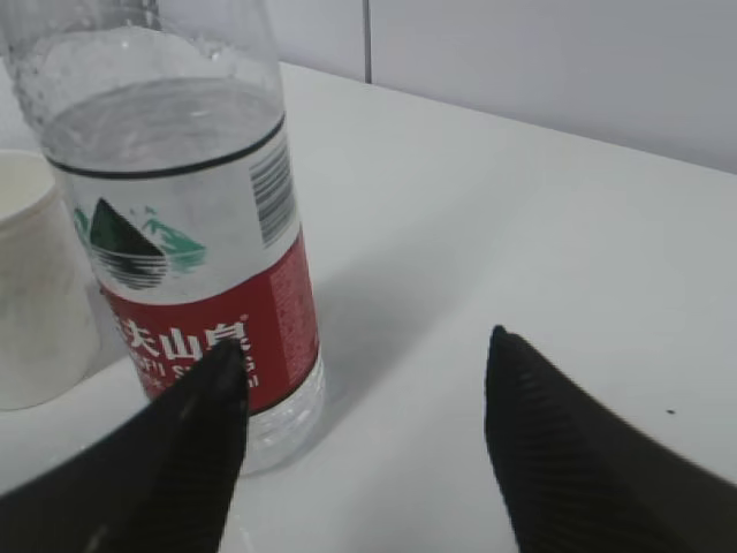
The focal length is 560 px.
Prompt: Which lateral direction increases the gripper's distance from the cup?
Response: right

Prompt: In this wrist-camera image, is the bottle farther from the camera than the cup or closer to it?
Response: closer

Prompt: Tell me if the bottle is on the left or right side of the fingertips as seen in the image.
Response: left

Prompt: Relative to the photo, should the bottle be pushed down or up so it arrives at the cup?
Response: down

